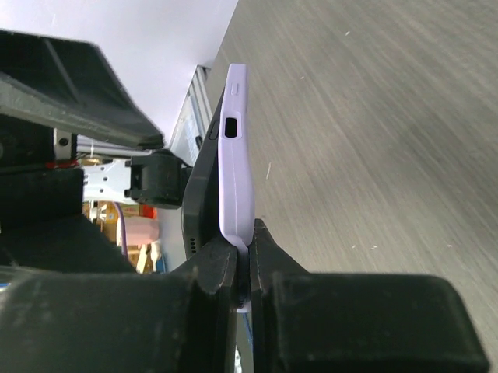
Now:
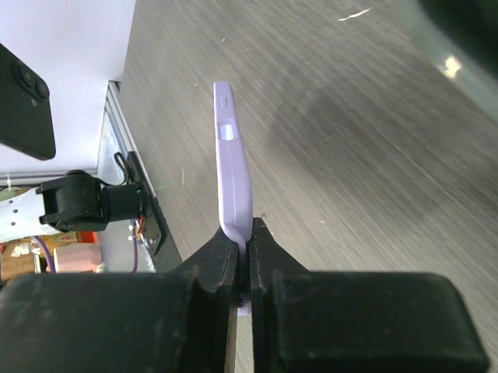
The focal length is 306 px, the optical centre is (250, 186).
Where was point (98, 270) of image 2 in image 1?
[154, 245]
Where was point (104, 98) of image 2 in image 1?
[189, 82]
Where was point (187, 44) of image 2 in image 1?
[298, 35]
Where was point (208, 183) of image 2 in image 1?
[299, 181]
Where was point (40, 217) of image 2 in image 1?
[126, 191]
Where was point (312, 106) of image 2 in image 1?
[460, 114]
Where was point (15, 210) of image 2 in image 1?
[105, 178]
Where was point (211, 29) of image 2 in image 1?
[333, 21]
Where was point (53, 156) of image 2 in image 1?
moved
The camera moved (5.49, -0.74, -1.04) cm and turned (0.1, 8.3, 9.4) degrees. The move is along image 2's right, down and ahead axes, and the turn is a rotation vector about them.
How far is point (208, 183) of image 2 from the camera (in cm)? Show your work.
Match in image 1: (299, 181)
Lens distortion: small
Corrected for the turn = (299, 181) rotated by (-0.1, -8.3, -9.4) degrees = (253, 177)
Shift in x = 253 − 208 = 45 px
Pixels from centre = 253 − 250 = 3 px
Depth = (focal length × move right − pixels from centre × move ahead) / shift = (306 × 5.49 − 3 × (-1.04)) / 45 = (1679.94 − (-3.12)) / 45 = 1683.06 / 45 = 37.4 cm
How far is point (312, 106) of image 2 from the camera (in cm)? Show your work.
Match in image 1: (460, 114)
Lens distortion: small
Corrected for the turn = (460, 114) rotated by (-0.1, -8.3, -9.4) degrees = (388, 93)
Shift in x = 388 − 312 = 76 px
Pixels from centre = 388 − 250 = 138 px
Depth = (focal length × move right − pixels from centre × move ahead) / shift = (306 × 5.49 − 138 × (-1.04)) / 76 = (1679.94 − (-143.52)) / 76 = 1823.46 / 76 = 24.0 cm
